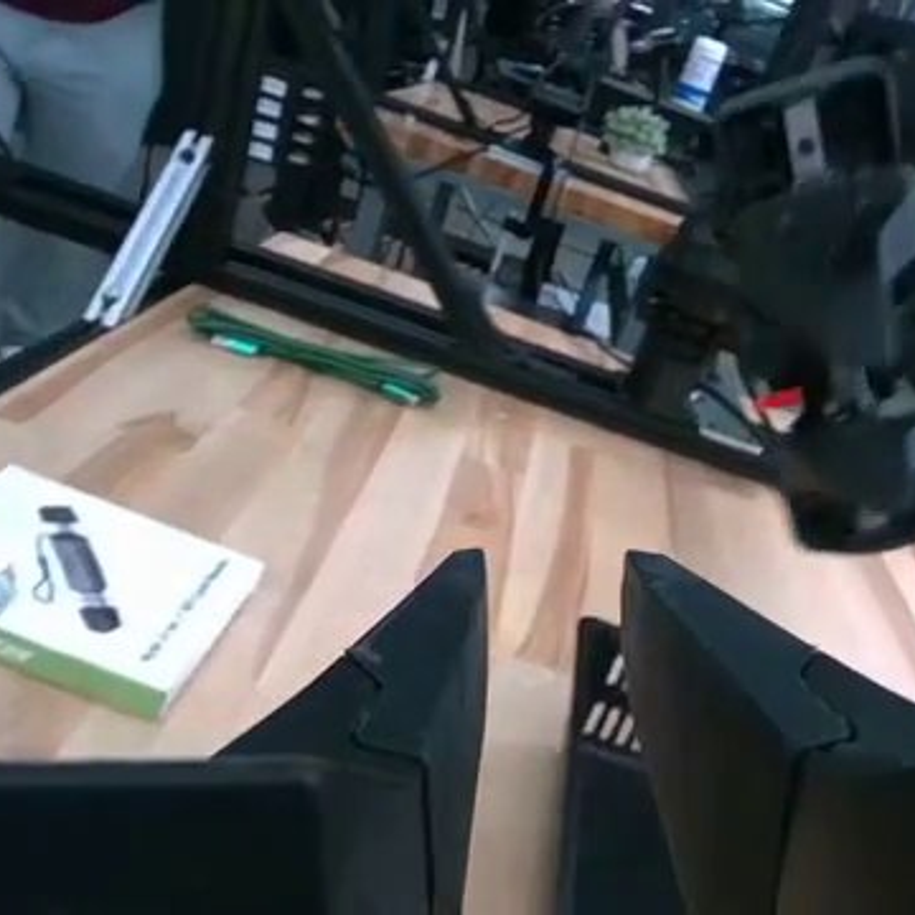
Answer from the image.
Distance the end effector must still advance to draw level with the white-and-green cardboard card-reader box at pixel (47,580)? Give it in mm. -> About 169 mm, forward only.
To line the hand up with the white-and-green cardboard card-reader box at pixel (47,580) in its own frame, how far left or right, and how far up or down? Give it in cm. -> You'd move 17.4 cm to the left and 9.5 cm down.
